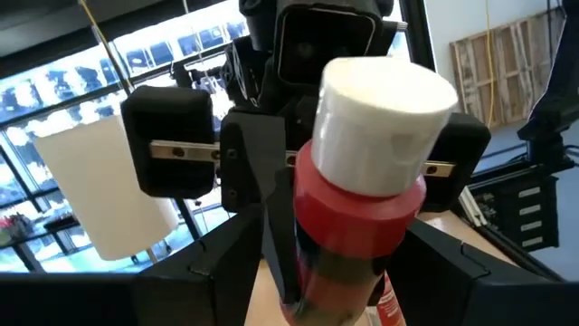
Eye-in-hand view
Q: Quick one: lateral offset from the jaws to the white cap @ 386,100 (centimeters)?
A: 0.7 right
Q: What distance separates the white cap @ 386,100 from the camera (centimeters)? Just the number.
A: 5.2
